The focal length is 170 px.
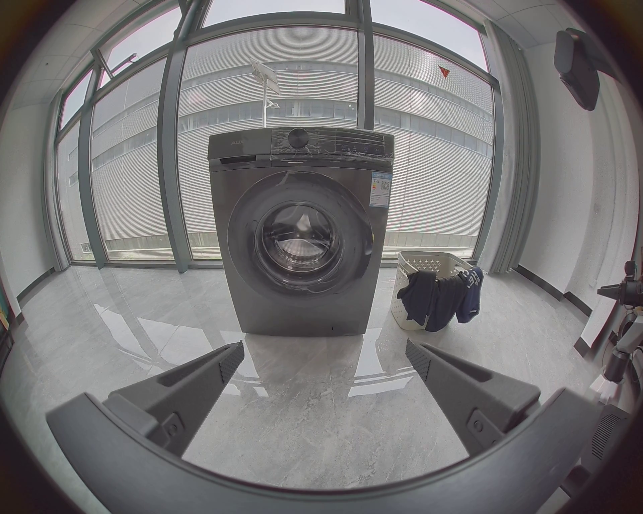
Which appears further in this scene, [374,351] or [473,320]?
[473,320]

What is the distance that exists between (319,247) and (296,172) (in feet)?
0.84

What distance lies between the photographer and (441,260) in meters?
0.89

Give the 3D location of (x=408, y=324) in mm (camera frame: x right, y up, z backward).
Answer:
(439, -338, -785)

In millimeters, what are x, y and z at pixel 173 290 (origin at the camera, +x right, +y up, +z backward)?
(-1075, -249, -1032)

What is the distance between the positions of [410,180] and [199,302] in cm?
178.6

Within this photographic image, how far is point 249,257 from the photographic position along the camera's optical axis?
1.865ft

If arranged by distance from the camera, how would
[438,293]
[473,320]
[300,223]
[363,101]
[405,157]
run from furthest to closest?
[405,157] > [363,101] > [473,320] > [438,293] > [300,223]

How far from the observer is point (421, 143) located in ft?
3.70

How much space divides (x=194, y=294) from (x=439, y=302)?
142.8 cm

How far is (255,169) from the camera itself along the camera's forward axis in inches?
18.54

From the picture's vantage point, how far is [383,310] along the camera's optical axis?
96.3 cm

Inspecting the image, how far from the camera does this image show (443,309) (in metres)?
0.67

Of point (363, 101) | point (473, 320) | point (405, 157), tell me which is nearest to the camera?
point (473, 320)

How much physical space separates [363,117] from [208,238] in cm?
149.6

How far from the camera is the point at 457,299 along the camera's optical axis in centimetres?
64.8

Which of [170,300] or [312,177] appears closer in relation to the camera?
[312,177]

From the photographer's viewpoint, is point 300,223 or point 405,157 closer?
point 300,223

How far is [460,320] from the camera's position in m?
0.69

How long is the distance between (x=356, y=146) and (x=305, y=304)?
22.89 inches

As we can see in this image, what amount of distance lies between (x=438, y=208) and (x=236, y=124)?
179.0 cm

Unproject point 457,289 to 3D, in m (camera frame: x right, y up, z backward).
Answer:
(0.606, -0.146, -0.643)

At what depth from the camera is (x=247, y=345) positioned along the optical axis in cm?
71.0
